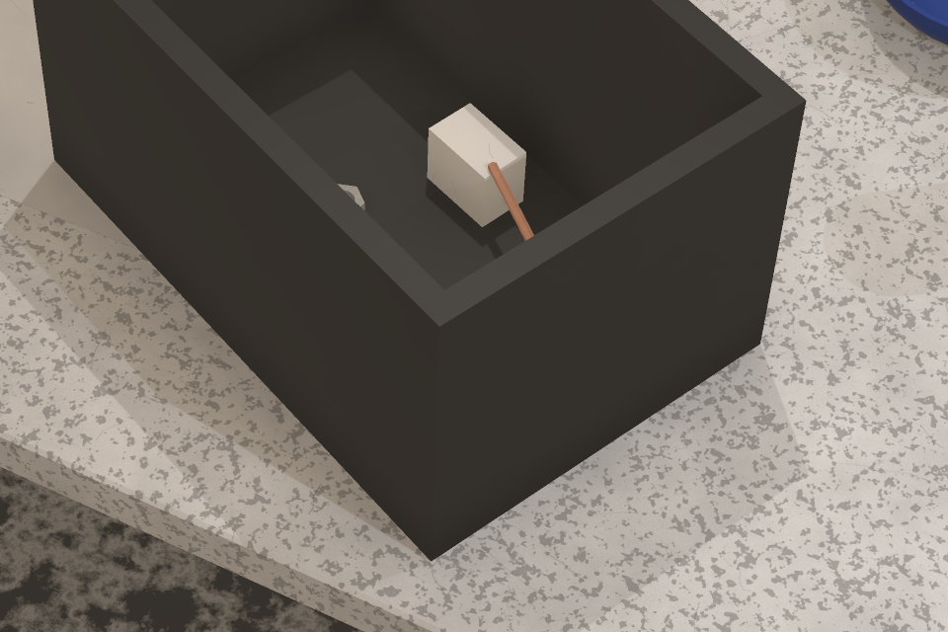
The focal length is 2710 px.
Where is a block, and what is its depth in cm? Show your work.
Position in the image: (469, 160)
Endpoints: (447, 196), (504, 133)
Span in the image = √((504 − 447)² + (196 − 133)²) = 85 px
Real span ≈ 4.4 cm
Depth = focal length × real span / span in the image = 2710 × 4.4 / 85 = 140.3 cm
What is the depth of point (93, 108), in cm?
126.5
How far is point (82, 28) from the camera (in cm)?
122.5
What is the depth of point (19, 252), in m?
1.31
